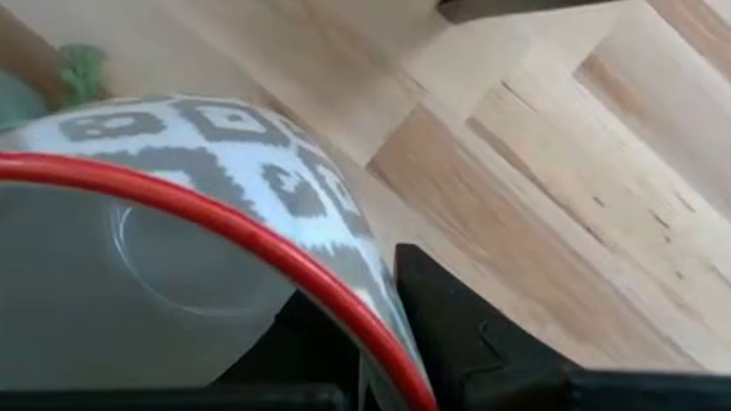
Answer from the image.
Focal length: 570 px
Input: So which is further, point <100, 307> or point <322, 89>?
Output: point <322, 89>
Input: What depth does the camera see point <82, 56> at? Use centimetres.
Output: 22.7 centimeters
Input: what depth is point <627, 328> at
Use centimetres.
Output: 28.8 centimeters
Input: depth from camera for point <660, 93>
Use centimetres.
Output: 26.0 centimeters
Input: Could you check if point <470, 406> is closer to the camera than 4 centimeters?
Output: no
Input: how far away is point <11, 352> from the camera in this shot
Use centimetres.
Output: 11.5 centimeters
